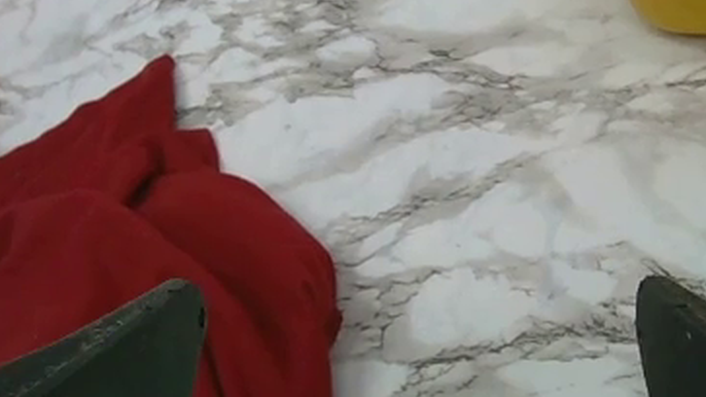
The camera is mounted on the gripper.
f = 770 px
The distance from the gripper fingertips to the fabric at (115, 205) is what? Answer: 12.2 inches
